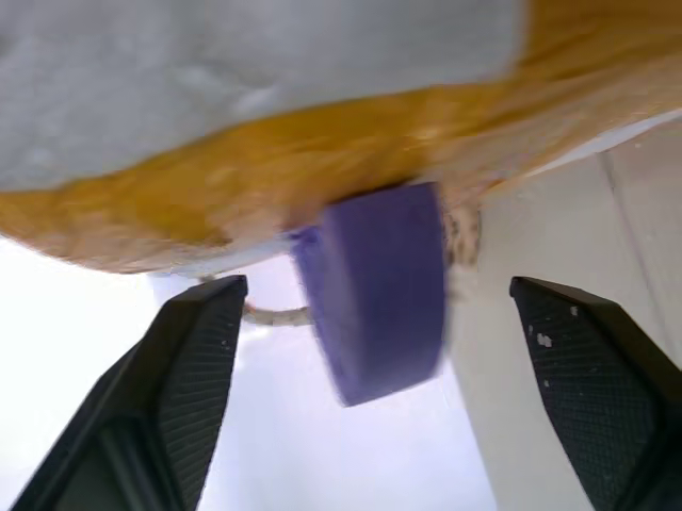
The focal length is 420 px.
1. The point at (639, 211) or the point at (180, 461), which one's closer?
point at (180, 461)
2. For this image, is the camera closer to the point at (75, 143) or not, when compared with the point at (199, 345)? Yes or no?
Yes.
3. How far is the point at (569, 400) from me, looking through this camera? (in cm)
8.0
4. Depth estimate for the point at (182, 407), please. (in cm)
6.6
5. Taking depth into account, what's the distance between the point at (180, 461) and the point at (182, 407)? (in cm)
0.8
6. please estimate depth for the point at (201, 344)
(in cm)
7.4
